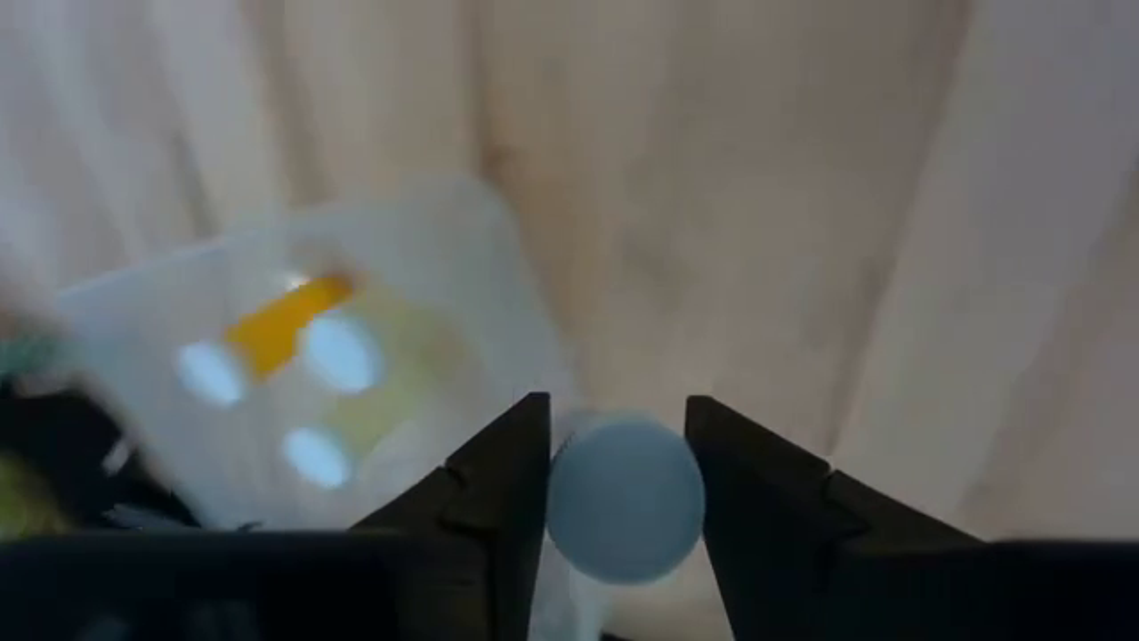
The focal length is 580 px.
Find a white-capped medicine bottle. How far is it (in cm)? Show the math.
Position in the image: (625, 499)
Endpoints: (620, 583), (631, 414)
Apparent size = sqrt((631 - 620)**2 + (583 - 414)**2) = 169 px
Actual size ~ 2.7 cm
Depth = focal length * actual size / apparent size = 580 * 2.7 / 169 = 9.3 cm
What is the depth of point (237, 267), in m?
0.261
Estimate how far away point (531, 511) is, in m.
0.083
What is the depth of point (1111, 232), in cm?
15.2
